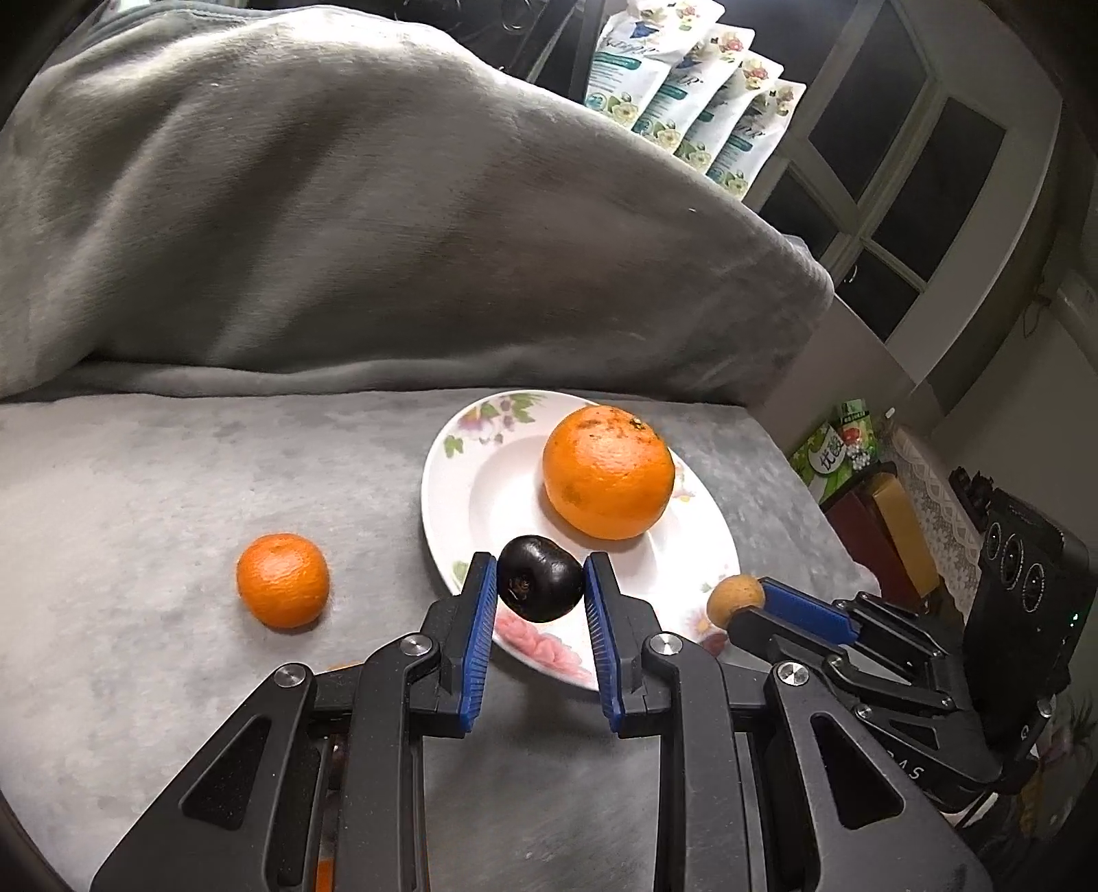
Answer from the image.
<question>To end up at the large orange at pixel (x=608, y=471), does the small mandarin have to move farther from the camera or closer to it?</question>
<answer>farther</answer>
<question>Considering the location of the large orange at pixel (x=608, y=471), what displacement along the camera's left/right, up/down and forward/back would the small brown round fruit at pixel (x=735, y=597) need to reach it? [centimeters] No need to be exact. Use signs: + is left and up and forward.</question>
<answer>5, 5, 4</answer>
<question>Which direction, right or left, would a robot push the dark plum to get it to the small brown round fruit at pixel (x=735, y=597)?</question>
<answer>right</answer>
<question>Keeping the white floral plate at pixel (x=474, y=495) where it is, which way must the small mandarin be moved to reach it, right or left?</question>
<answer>right</answer>
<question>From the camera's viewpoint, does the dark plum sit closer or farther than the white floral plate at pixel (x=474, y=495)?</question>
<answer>closer</answer>
